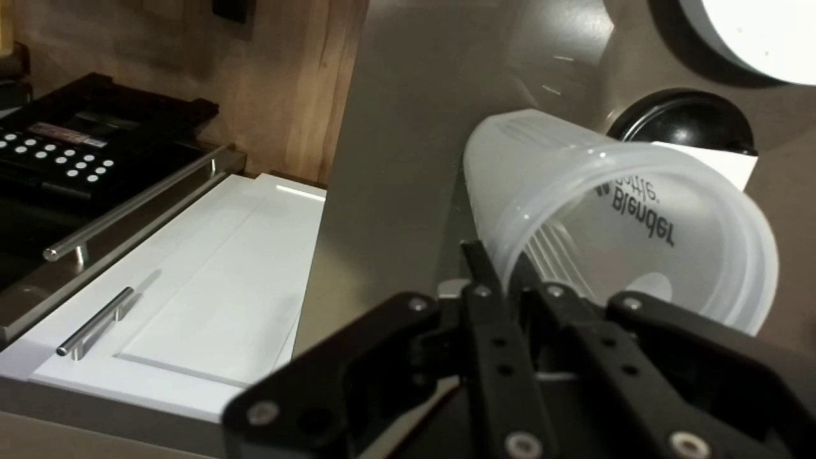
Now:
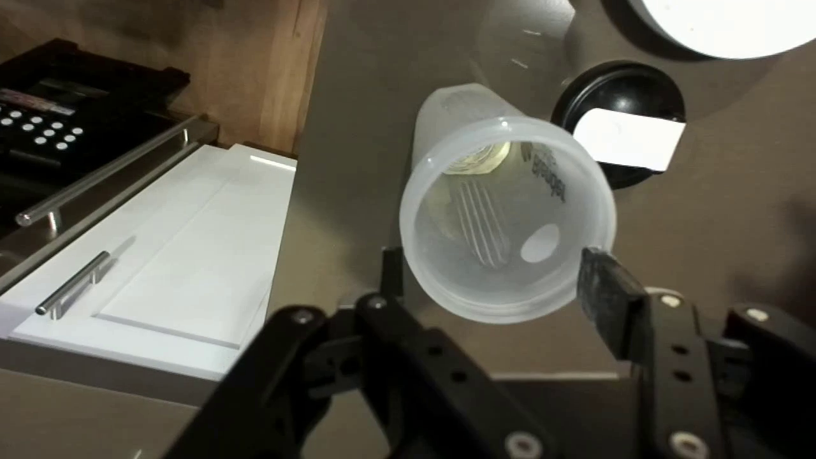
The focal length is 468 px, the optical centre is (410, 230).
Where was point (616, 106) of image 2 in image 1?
[675, 138]
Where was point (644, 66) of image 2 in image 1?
[706, 94]
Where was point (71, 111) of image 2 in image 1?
[103, 143]
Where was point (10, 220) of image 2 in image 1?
[38, 255]
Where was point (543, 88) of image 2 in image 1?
[588, 122]
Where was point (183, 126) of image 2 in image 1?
[211, 156]
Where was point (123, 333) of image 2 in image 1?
[144, 373]
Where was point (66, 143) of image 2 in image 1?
[97, 175]
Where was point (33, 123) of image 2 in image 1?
[66, 156]
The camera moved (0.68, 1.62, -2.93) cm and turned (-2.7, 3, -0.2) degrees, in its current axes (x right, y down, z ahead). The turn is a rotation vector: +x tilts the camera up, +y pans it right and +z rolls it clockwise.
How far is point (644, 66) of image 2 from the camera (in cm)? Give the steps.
Same point in image 1: (706, 94)
Lens distortion: small
With the camera's turn undone = (706, 94) rotated by (2.7, -3, 0.2) degrees = (677, 75)
Disparity in x = 677 - 644 = 33 px
Pixels from centre = 677 - 410 = 267 px
Depth = (focal length * move right - pixels from centre * move ahead) / disparity = (468 * 0.68 - 267 * (-2.93)) / 33 = (318.24 - (-782.31)) / 33 = 1100.55 / 33 = 33.4 cm
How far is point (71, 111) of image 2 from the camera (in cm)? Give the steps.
Same point in image 1: (103, 143)
Lens distortion: small
With the camera's turn undone = (103, 143) rotated by (2.7, -3, 0.2) degrees = (64, 115)
Disparity in x = 64 - 71 = -7 px, too small to triangulate
Estimated depth ~ 95.2 cm
